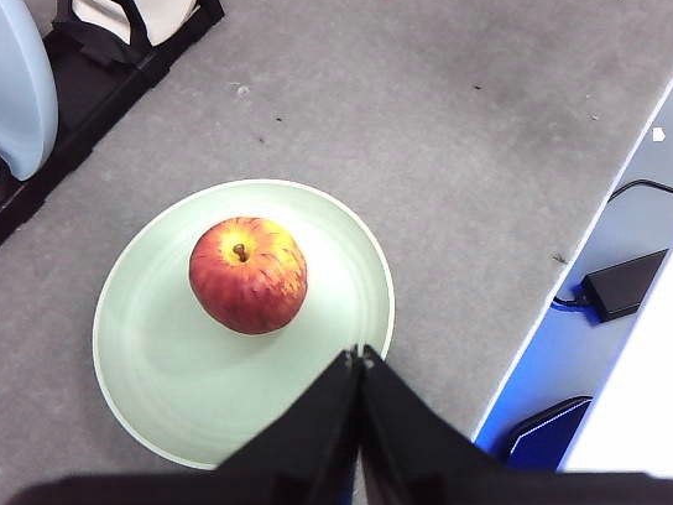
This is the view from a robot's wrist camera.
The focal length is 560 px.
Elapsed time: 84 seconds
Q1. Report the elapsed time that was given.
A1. The elapsed time is 84 seconds.

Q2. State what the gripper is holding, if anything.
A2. The gripper does not appear to be holding anything.

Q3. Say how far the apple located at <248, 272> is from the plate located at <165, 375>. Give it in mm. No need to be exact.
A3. 107

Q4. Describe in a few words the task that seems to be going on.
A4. Possibly picking or placing fruit

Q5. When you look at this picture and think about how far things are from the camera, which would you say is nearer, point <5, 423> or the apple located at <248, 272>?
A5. apple located at <248, 272>

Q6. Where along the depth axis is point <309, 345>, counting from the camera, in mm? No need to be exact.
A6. 378

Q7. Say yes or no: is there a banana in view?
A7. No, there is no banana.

